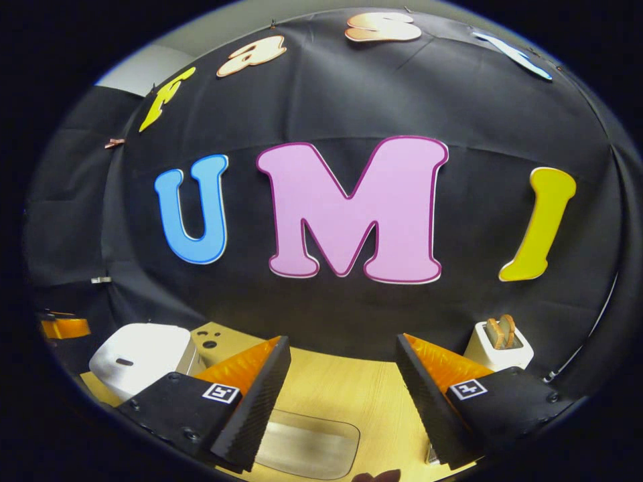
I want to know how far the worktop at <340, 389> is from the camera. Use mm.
The distance from the camera to the worktop at <340, 389> is 432 millimetres.
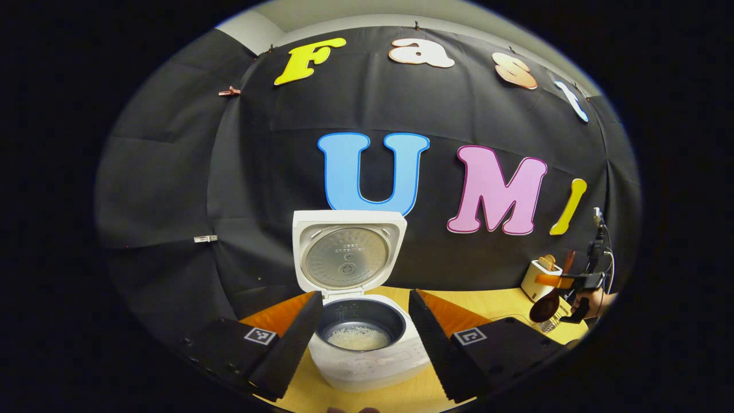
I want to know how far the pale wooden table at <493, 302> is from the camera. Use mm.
The distance from the camera to the pale wooden table at <493, 302> is 519 millimetres.
